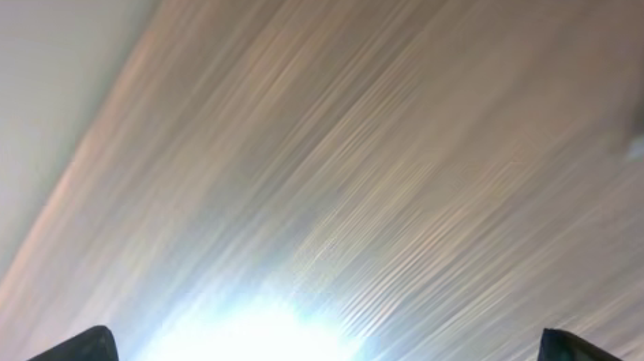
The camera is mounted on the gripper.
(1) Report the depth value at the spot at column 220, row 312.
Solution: It's 0.42 metres away.
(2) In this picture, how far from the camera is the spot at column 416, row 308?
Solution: That's 0.33 metres.
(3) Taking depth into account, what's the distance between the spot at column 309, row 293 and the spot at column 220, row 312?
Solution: 0.10 metres
